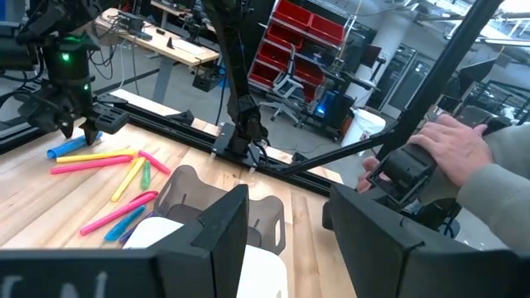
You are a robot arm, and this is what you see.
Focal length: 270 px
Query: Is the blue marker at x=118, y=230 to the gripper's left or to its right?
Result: Left
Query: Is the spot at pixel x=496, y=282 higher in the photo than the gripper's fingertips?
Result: No
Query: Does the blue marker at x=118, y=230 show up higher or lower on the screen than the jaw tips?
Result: Lower
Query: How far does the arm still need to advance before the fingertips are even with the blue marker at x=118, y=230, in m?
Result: 0.230 m
